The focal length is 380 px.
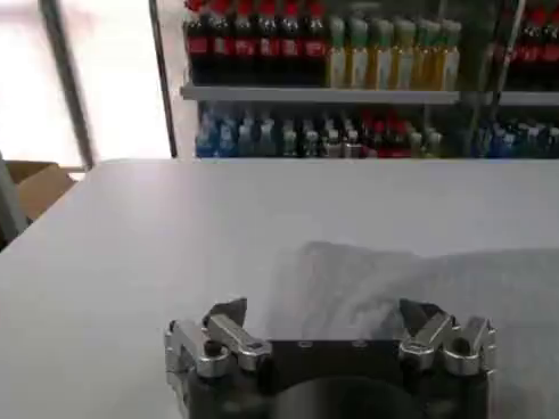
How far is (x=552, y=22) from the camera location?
1.134 metres

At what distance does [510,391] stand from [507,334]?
0.150ft

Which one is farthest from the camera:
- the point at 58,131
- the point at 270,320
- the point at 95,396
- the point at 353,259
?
the point at 58,131

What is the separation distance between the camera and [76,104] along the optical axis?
6.115 feet

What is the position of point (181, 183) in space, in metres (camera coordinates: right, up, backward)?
(-0.111, 0.029, -0.439)

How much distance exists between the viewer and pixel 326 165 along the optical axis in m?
0.488

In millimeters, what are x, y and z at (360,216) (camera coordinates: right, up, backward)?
(82, -8, -375)

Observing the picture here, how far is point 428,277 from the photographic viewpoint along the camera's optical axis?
29.2 cm

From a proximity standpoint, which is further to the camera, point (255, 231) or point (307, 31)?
point (307, 31)

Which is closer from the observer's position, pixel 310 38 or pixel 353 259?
pixel 353 259

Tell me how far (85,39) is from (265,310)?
6.275ft

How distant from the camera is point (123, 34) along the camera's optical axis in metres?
1.732

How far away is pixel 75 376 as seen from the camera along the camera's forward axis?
0.720 ft

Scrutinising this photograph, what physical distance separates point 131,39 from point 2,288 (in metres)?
1.736

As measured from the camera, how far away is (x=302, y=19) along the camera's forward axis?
1132 mm

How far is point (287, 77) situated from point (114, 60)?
1.018 m

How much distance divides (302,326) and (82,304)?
155mm

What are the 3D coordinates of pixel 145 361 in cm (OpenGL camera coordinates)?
(-8.0, -9.1, -22.8)

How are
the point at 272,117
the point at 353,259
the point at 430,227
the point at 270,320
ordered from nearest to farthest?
1. the point at 270,320
2. the point at 353,259
3. the point at 430,227
4. the point at 272,117

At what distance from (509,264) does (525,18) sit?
122.8 centimetres

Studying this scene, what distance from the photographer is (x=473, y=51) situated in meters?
1.115

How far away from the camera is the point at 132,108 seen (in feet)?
6.222

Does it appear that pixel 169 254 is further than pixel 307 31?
No
